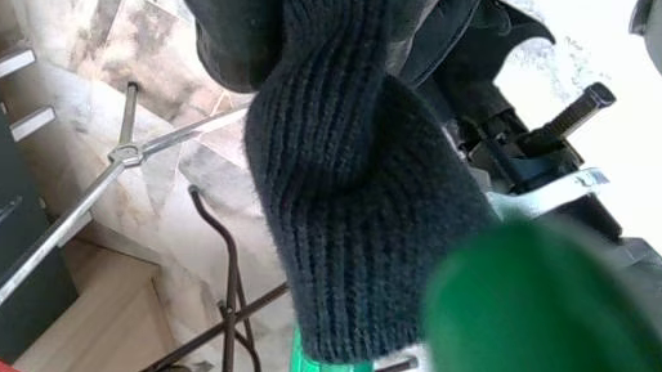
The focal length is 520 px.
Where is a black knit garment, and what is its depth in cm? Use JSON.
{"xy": [368, 196], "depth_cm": 6.0}
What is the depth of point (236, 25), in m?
0.07
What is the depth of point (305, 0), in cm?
5.8
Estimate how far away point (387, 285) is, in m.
0.06
